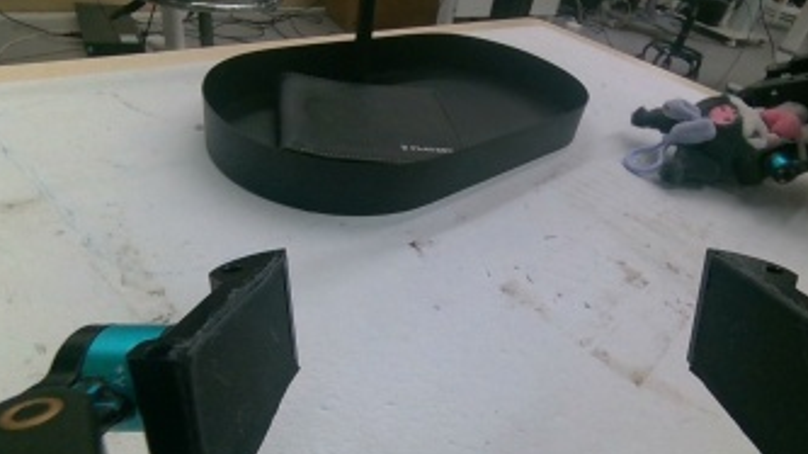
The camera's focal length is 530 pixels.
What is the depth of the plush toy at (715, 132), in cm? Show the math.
Physical size ≈ 6.3 cm
Opposite edges: (715, 98), (715, 183)
Size in the image = 183 - 98 = 85 px
Depth = focal length * physical size / size in the image = 530 * 6.3 / 85 = 39.3 cm
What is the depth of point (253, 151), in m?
0.26
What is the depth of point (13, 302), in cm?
18.8
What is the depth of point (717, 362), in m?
0.10
